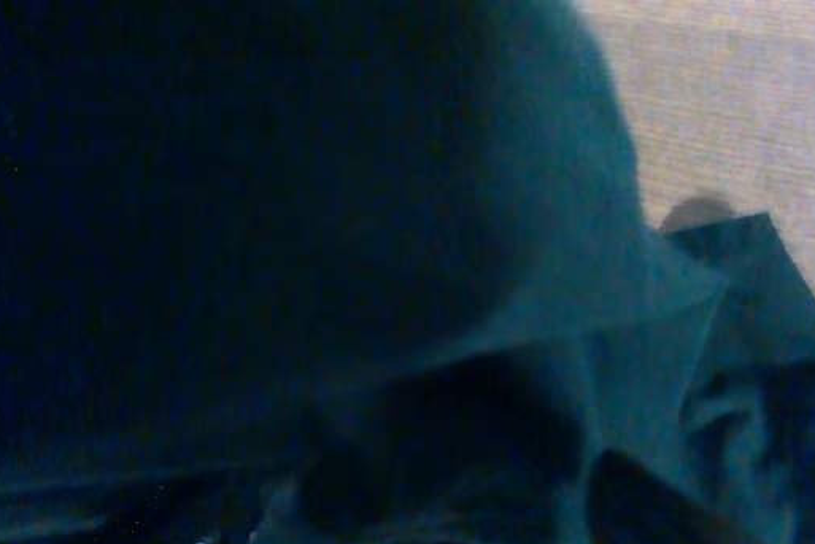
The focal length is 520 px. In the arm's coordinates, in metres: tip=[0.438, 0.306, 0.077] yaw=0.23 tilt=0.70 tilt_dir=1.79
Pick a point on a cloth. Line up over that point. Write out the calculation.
Cloth: pixel (285, 233)
Going straight down, the gripper lands at: (418, 453)
Offset right in the image ≈ -0.054 m
Offset up in the image ≈ 0.082 m
Image right, in the arm's axes = (cos(yaw), sin(yaw)) = (cos(0.23), sin(0.23)) = (0.974, 0.228)
Image up, in the arm's axes = (-sin(yaw), cos(yaw)) = (-0.228, 0.974)
Move = offset right × image right + offset up × image up = -0.054 × (0.974, 0.228) + 0.082 × (-0.228, 0.974) = (-0.071, 0.068) m
New position = tip + move = (0.438, 0.306) + (-0.071, 0.068) = (0.367, 0.374) m
Distance to move = √((-0.071)² + 0.068²) = 0.098 m
Lined up to begin with (within 0.02 m)? 0.098 ≥ 0.02, so no
